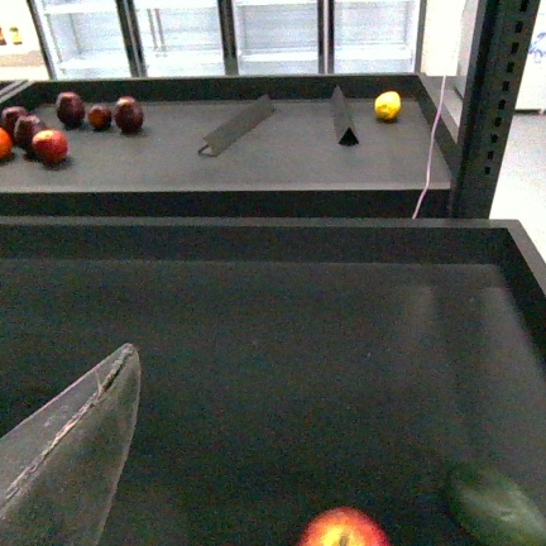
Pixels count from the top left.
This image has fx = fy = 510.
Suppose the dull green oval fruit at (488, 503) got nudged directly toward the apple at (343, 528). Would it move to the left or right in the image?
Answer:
Left.
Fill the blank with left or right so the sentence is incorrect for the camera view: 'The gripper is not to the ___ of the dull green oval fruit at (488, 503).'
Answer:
Left.
